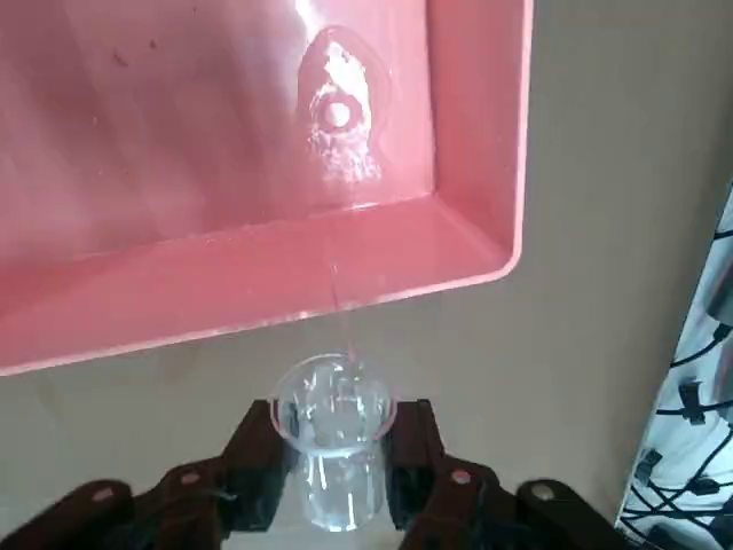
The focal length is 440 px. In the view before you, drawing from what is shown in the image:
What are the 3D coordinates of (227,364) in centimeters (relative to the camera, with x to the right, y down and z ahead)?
(-11.1, 6.6, 34.4)

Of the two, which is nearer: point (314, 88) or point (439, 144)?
point (314, 88)

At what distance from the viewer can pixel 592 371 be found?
42.2 centimetres

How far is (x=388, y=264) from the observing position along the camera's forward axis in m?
0.235

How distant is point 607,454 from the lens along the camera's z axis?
0.493 meters

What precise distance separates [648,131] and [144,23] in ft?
1.068

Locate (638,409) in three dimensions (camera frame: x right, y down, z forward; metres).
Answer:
(0.283, 0.137, 0.463)

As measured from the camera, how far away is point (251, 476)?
0.108 m

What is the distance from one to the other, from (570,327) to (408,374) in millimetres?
149

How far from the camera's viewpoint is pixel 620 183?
0.327m

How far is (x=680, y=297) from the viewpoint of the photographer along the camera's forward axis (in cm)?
39.5

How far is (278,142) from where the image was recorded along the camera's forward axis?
0.267 meters

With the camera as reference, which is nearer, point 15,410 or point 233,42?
point 233,42

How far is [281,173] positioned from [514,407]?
311 millimetres

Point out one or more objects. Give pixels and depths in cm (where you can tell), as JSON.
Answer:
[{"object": "small puddle", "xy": [336, 114], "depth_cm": 26.5}, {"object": "tiny clear glass beaker", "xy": [332, 447]}]

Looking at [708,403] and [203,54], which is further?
[708,403]

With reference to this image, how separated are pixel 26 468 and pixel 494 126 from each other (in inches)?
17.02

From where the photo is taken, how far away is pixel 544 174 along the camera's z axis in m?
0.312
